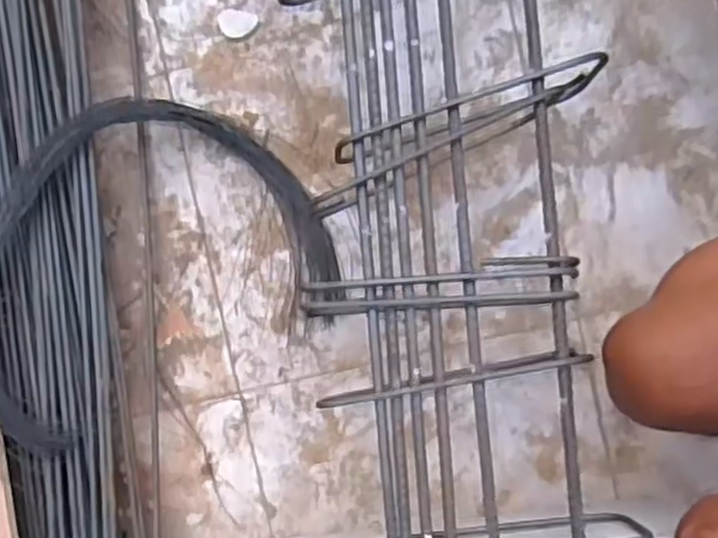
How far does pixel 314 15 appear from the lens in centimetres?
95.4

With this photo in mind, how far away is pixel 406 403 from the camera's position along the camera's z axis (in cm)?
71.1

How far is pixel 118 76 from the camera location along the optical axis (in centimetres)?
94.7

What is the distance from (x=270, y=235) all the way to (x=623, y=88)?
42.3 centimetres

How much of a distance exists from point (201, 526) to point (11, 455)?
0.252 m

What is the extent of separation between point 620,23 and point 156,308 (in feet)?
2.025

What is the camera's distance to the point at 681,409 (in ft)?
2.053

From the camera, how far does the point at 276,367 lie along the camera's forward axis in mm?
913

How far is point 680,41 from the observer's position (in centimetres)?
95.6

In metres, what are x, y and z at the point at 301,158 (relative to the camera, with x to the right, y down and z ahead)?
(-0.076, -0.126, 0.928)

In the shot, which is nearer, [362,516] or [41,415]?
[41,415]

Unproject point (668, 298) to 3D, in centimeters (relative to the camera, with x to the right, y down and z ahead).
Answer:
(24.1, 3.0, 66.4)

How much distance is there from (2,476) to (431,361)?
47.3cm

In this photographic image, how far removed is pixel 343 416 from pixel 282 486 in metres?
0.114

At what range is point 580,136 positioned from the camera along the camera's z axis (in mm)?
936

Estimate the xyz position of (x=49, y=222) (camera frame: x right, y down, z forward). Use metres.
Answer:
(-0.359, -0.053, 0.842)

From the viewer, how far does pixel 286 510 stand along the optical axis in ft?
2.928

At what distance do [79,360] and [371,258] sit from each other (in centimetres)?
36.7

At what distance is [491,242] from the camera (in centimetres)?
92.3
